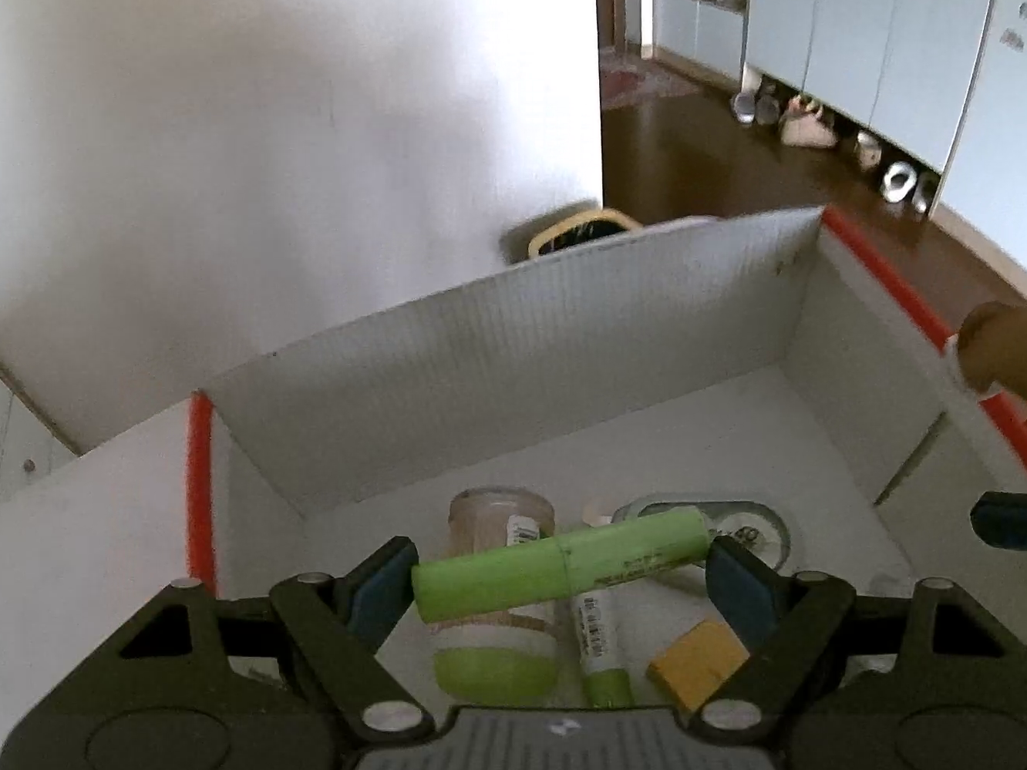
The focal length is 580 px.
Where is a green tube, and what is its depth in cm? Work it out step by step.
Pixel: (567, 563)
Edge pixels: (416, 597), (709, 534)
Span in the image = sqrt((709 - 416)^2 + (597 - 534)^2) = 300 px
Physical span: about 7.2 cm
Distance from the camera = focal length * physical span / span in the image = 580 * 7.2 / 300 = 13.9 cm
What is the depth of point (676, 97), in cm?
208.9
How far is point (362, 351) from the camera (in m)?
0.197
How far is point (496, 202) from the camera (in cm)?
104.8
